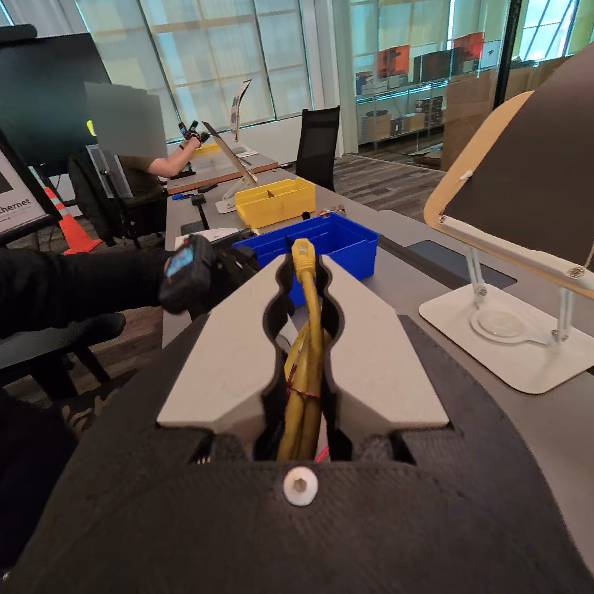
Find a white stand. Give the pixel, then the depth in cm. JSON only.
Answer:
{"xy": [519, 344], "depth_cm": 43.7}

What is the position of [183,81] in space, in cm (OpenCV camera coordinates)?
(-169.3, -323.4, 425.2)

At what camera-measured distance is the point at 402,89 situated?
476.8 centimetres

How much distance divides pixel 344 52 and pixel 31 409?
5.808 meters

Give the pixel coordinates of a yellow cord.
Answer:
[310,314]

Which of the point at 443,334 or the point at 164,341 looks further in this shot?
the point at 164,341

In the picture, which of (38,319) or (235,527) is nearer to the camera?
(235,527)

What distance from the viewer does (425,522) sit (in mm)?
46

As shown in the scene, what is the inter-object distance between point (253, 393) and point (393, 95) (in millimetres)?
6126

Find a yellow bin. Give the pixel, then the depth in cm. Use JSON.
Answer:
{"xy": [277, 202], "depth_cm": 106.3}

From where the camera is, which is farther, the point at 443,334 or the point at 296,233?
the point at 296,233

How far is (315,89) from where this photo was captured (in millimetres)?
4811

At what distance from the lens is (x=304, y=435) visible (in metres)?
0.099

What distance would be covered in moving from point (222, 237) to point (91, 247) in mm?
3207

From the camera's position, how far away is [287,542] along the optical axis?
0.045 metres

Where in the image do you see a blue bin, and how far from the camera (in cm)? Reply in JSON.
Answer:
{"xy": [351, 251], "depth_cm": 59.6}

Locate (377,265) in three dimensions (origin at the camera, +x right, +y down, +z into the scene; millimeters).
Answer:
(199, -81, 706)

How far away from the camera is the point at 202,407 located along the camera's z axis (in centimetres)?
6.8

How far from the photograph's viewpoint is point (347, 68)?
178.57 inches

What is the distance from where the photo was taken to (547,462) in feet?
1.032

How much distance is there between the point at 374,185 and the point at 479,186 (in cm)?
334.2
